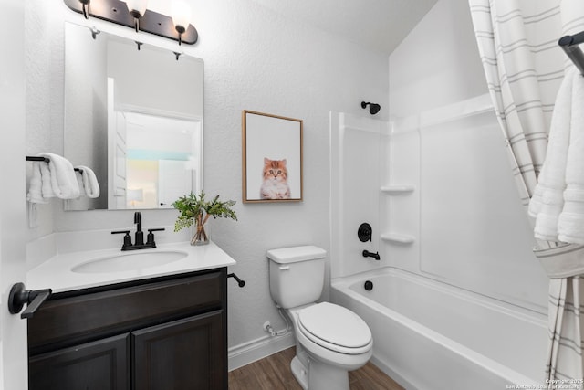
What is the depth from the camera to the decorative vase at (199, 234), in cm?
149.4
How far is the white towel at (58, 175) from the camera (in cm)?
104.1
